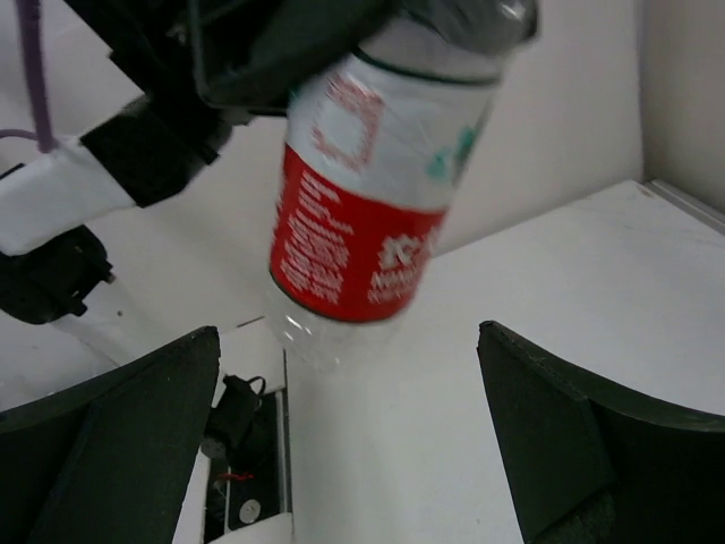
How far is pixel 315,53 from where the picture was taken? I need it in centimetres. Approx. 12.1 centimeters
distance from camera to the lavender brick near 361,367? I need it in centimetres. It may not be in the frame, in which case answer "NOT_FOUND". NOT_FOUND
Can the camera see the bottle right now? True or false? True
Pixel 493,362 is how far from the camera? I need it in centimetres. Approx. 13.2 centimeters
